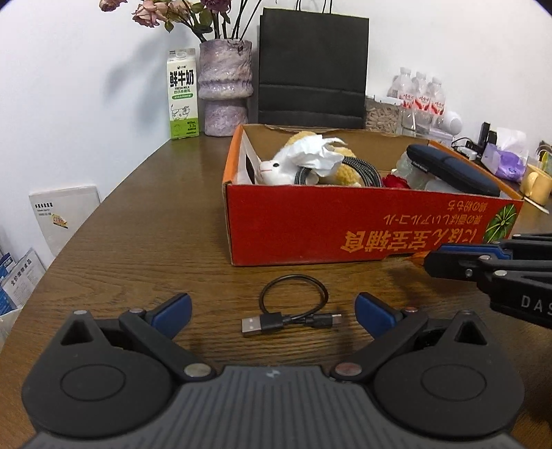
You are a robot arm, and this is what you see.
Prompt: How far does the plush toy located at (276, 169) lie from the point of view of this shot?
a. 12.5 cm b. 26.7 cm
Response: b

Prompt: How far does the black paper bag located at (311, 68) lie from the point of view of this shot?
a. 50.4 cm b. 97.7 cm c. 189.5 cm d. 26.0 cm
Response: a

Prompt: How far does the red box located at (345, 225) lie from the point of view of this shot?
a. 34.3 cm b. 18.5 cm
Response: b

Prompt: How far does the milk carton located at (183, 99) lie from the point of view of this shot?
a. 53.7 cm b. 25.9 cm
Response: a

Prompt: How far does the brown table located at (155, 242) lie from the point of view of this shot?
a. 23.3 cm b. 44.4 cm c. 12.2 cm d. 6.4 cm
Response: a

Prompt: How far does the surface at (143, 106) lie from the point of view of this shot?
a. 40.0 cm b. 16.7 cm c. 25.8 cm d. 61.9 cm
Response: d

